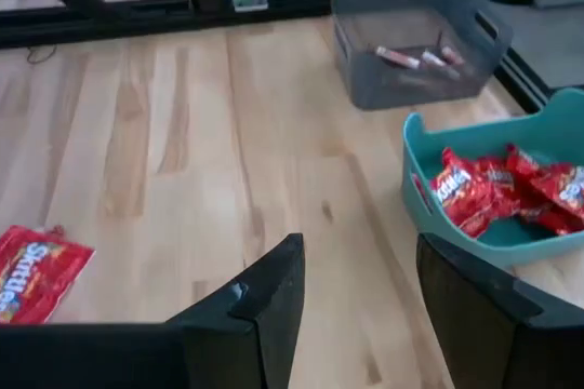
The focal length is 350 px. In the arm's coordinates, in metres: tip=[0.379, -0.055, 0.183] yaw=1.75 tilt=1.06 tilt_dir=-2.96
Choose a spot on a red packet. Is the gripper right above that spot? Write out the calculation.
Red packet: pixel (39, 263)
Where the gripper would land: (351, 384)
Gap right in the picture: about -0.258 m
Gap up in the picture: about 0.082 m
Picture right, in the arm's axes = (cos(yaw), sin(yaw)) = (cos(1.75), sin(1.75)) = (-0.178, 0.984)
Picture up, in the arm's axes = (-sin(yaw), cos(yaw)) = (-0.984, -0.178)
Move = gap right * picture right + gap up * picture up = -0.258 * (-0.178, 0.984) + 0.082 * (-0.984, -0.178) = (-0.035, -0.268) m
Target = tip + move = (0.379, -0.055) + (-0.035, -0.268) = (0.344, -0.323) m
Distance to move = sqrt((-0.035)^2 + (-0.268)^2) = 0.270 m
Lined up (within 0.02 m)? 0.270 >= 0.02, so no
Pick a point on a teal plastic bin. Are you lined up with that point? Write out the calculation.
Teal plastic bin: pixel (578, 133)
Where the gripper would land: (351, 384)
Gap right in the picture: about 0.228 m
Gap up in the picture: about 0.213 m
Picture right, in the arm's axes = (cos(yaw), sin(yaw)) = (cos(1.75), sin(1.75)) = (-0.178, 0.984)
Picture up, in the arm's axes = (-sin(yaw), cos(yaw)) = (-0.984, -0.178)
Move = gap right * picture right + gap up * picture up = 0.228 * (-0.178, 0.984) + 0.213 * (-0.984, -0.178) = (-0.250, 0.186) m
Target = tip + move = (0.379, -0.055) + (-0.250, 0.186) = (0.129, 0.131) m
Distance to move = sqrt((-0.250)^2 + 0.186^2) = 0.312 m
Lined up (within 0.02 m)? 0.312 >= 0.02, so no
